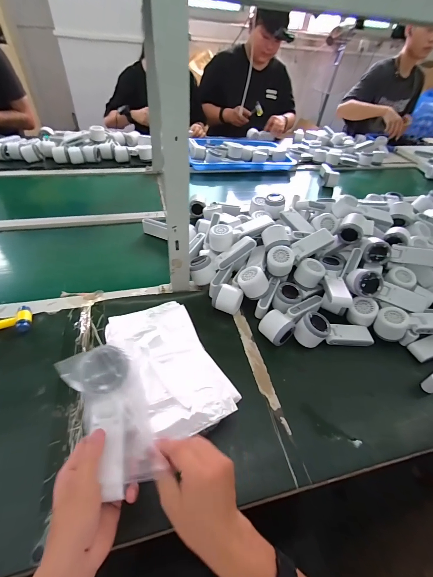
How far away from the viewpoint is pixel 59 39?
5.792ft

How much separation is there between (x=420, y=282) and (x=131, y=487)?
0.747 meters

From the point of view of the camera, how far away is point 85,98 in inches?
79.81

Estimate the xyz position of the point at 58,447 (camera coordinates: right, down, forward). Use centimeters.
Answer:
(-24.0, 24.2, 42.0)

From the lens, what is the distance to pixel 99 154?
1117 mm

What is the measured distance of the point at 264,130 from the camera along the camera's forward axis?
1.450 meters

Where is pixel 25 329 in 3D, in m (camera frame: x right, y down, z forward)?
(-0.373, 0.081, 0.541)

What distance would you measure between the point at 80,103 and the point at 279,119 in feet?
5.106

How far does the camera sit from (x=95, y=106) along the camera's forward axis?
207.0cm

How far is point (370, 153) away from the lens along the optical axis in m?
1.316

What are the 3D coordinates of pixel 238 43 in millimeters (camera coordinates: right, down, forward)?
(117, -1307, 1471)

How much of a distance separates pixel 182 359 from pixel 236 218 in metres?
0.436

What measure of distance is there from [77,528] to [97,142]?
1.274 meters

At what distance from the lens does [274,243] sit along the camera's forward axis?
2.078ft

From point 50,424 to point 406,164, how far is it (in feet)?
5.599

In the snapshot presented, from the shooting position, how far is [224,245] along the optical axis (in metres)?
0.655

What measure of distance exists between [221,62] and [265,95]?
0.302 metres

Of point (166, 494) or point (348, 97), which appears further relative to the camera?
point (348, 97)

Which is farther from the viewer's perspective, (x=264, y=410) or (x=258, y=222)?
(x=258, y=222)

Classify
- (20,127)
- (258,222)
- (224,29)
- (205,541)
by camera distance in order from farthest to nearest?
(224,29) → (20,127) → (258,222) → (205,541)

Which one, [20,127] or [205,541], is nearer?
[205,541]

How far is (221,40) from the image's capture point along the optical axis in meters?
2.134

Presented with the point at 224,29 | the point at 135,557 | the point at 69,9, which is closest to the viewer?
the point at 135,557
